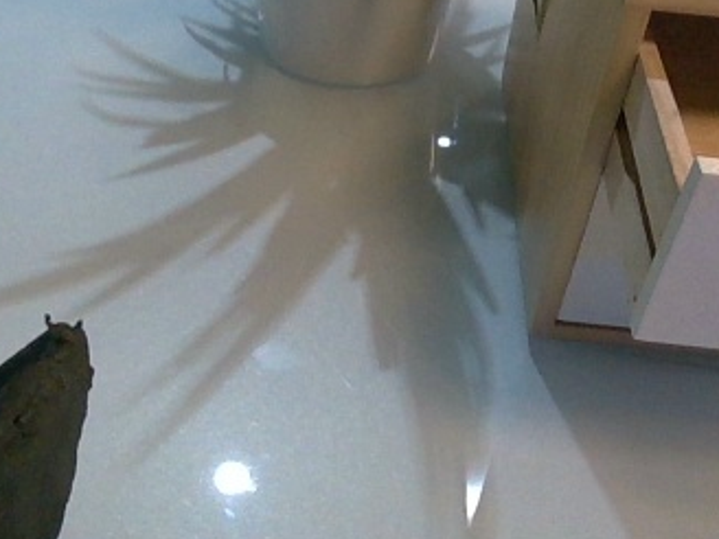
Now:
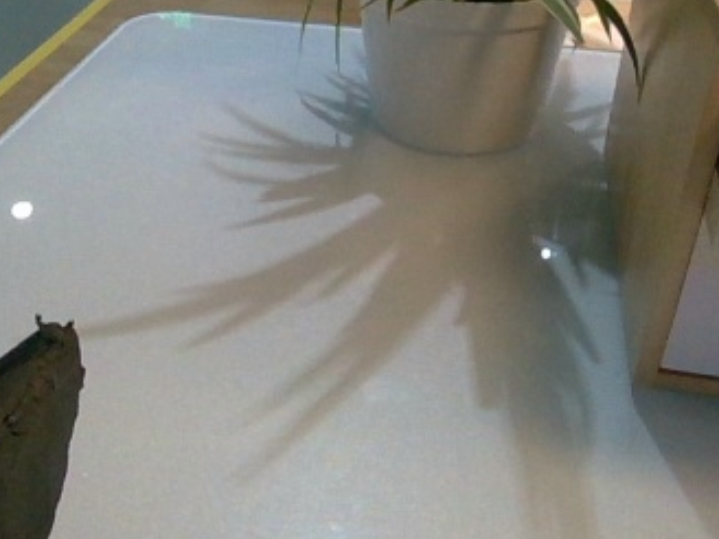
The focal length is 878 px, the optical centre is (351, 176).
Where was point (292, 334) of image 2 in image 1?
[182, 296]
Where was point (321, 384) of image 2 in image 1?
[213, 351]
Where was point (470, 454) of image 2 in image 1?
[368, 420]
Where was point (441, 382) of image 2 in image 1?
[338, 342]
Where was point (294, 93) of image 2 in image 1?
[178, 19]
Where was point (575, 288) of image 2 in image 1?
[473, 232]
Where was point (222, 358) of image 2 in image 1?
[108, 326]
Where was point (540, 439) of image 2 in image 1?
[439, 399]
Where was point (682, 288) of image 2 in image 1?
[580, 245]
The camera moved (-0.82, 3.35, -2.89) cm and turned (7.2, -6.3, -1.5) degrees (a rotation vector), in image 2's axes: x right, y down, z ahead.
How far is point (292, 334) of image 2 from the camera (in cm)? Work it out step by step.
Match in image 1: (182, 296)
Lens distortion: small
Without the rotation = (182, 296) rotated by (-7.2, 6.3, 1.5) degrees = (273, 405)
Disparity in y = 405 - 334 = 71 px
Pixels from centre = 405 - 176 = 229 px
Depth = (focal length * move down - pixels from centre * move ahead) / disparity = (878 * 3.35 - 229 * (-2.89)) / 71 = (2941.3 - (-661.81)) / 71 = 3603.11 / 71 = 50.7 cm
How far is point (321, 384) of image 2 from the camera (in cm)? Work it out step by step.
Match in image 1: (213, 351)
Lens distortion: small
Without the rotation = (213, 351) rotated by (-7.2, 6.3, 1.5) degrees = (302, 464)
Disparity in y = 464 - 384 = 80 px
Pixels from centre = 464 - 176 = 288 px
Depth = (focal length * move down - pixels from centre * move ahead) / disparity = (878 * 3.35 - 288 * (-2.89)) / 80 = (2941.3 - (-832.32)) / 80 = 3773.62 / 80 = 47.2 cm
